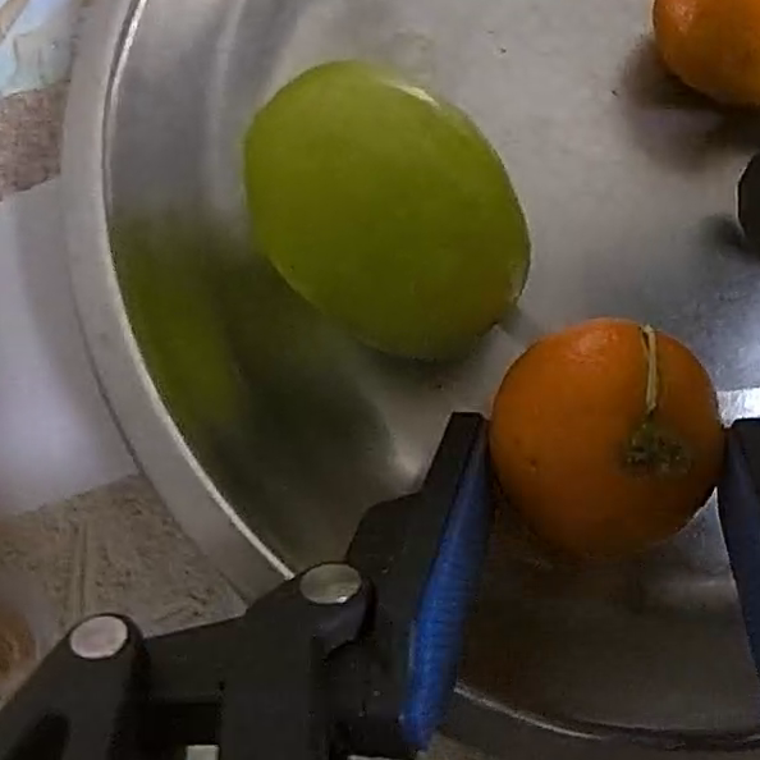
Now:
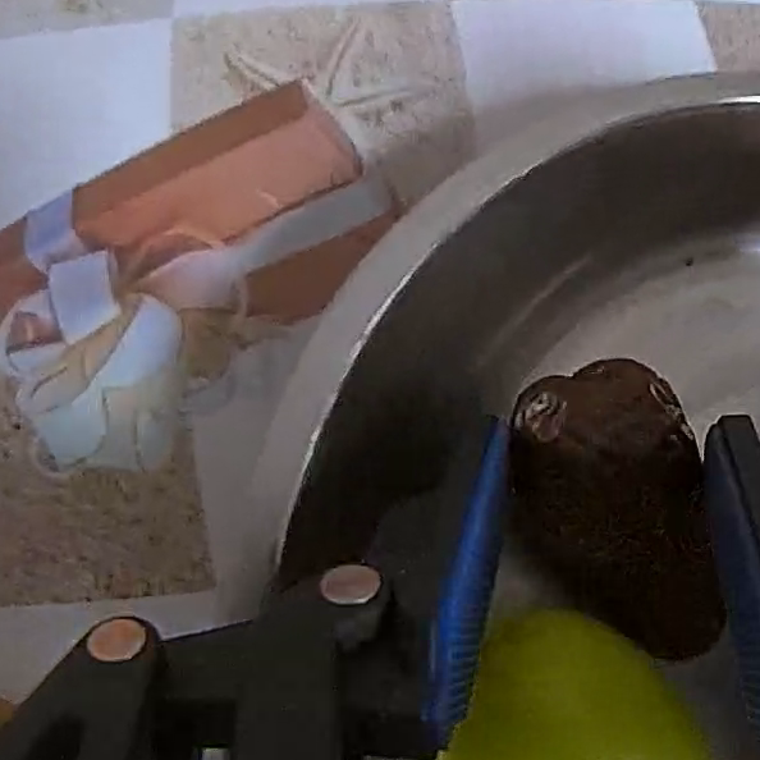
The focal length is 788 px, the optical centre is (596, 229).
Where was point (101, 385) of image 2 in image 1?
[13, 35]
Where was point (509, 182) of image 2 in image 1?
out of view
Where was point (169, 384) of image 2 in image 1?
[66, 18]
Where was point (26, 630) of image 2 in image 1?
out of view
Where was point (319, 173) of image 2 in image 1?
out of view
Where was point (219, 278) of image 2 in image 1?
out of view
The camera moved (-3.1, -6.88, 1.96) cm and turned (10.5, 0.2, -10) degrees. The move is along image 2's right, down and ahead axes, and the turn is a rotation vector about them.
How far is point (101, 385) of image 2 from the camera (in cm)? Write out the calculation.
Same point in image 1: (13, 35)
Lens distortion: too large to triangulate
Depth by eye ≈ 12.4 cm
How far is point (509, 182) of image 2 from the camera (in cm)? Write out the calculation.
Same point in image 1: out of view, so can't triangulate
Depth by eye ≈ 13.4 cm
